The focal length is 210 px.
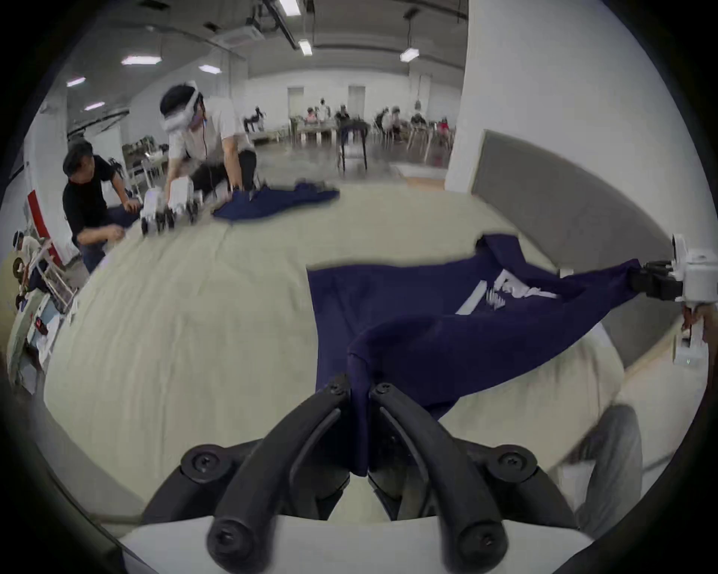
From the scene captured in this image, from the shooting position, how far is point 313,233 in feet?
1.884

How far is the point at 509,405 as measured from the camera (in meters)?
0.258

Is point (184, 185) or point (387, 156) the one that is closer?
point (184, 185)

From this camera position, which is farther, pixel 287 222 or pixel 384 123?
pixel 384 123

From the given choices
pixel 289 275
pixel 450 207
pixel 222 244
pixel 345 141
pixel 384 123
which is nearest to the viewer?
pixel 289 275

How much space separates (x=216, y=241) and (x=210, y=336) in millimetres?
348

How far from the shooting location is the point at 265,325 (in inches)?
13.93

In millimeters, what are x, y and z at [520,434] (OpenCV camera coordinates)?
(258, 236, 220)

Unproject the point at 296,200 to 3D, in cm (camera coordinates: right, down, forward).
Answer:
(-22.2, -30.9, 69.6)

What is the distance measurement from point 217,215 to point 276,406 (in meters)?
0.712

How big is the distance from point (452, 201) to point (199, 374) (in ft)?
3.432

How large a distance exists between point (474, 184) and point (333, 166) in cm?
273.4

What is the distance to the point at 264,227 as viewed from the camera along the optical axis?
0.595 meters

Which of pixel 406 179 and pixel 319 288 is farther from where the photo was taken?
pixel 406 179

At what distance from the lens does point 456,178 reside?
1.236 meters

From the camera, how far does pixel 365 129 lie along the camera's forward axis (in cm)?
236.0

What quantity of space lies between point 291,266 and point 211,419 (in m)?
0.351

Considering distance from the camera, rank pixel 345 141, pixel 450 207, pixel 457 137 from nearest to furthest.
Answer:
1. pixel 450 207
2. pixel 457 137
3. pixel 345 141

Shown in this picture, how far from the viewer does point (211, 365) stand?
0.286m

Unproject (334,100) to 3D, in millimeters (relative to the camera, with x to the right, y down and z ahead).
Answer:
(-842, -6490, 5466)

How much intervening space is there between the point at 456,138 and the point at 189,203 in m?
1.614

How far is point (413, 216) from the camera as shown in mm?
691

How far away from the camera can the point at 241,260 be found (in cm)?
47.7
